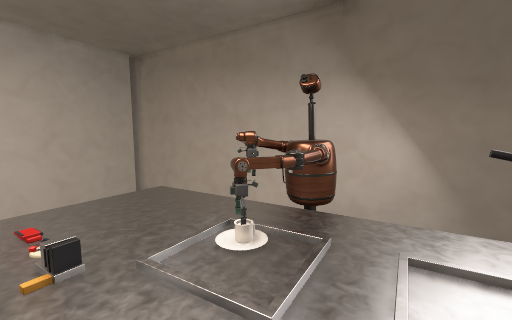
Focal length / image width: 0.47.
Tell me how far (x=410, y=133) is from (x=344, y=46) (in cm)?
142.1

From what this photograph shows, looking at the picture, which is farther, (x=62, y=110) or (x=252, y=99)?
(x=62, y=110)

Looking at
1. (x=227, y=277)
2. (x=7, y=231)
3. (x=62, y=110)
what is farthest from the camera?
(x=62, y=110)

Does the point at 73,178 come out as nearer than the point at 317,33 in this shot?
No

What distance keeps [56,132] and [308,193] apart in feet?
15.918

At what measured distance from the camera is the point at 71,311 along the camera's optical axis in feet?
2.445

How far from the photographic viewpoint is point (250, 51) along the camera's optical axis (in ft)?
13.403

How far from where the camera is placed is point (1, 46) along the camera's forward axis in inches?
150.24

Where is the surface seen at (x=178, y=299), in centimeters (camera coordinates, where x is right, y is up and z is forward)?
(-24.9, -44.9, 79.8)

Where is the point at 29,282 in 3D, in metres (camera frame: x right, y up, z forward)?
(-0.771, -0.417, 0.844)

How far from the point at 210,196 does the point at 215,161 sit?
263.2cm

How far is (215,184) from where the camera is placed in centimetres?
474.9

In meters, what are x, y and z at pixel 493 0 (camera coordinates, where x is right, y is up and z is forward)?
(2.440, 1.639, 2.549)

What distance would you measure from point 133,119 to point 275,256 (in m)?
5.855

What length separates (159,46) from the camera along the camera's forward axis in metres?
4.995

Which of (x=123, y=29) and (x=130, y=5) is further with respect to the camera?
(x=123, y=29)

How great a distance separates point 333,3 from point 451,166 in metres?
2.547

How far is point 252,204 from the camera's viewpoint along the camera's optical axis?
1865 millimetres

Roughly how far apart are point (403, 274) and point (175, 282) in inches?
31.53

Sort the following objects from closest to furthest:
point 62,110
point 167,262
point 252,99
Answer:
point 167,262, point 252,99, point 62,110

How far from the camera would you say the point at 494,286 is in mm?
861

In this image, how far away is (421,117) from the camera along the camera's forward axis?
2958 millimetres

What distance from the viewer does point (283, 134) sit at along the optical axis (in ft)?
12.838
